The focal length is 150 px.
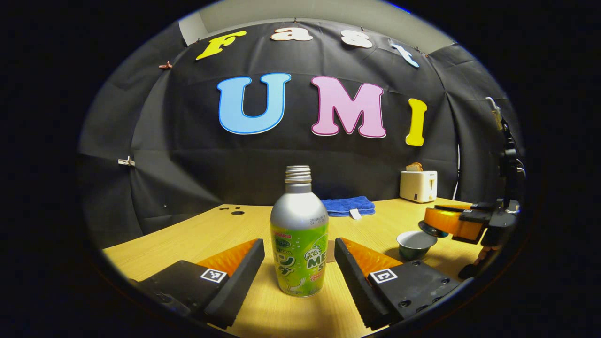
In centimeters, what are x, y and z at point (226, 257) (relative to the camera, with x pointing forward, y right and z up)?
(9.5, -6.2, -8.3)

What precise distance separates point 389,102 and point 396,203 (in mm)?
591

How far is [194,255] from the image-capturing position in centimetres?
22.3

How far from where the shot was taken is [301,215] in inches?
5.41

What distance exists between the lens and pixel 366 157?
66.4cm

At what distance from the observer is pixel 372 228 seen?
39.3 cm

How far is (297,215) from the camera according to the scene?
13.7 centimetres

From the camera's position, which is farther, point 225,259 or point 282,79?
point 282,79

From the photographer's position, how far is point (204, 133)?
56.6 centimetres

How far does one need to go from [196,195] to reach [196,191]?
2.2cm

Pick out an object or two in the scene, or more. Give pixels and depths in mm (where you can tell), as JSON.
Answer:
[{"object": "uncovered teacup", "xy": [416, 244], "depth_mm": 190}, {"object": "teacup lid", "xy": [431, 229]}, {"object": "coaster", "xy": [330, 250], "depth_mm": 290}, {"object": "water bottle", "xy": [299, 234]}, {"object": "tabletop", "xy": [225, 230], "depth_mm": 398}]

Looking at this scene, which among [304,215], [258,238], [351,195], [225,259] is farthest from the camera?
[351,195]

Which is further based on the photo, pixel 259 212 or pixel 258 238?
pixel 259 212

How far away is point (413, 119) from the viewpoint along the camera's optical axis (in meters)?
0.632

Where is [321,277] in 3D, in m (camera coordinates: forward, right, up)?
(0.149, 0.029, -0.160)

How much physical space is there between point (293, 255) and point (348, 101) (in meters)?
0.682

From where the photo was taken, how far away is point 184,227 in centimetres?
36.0

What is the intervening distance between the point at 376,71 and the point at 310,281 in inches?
37.99
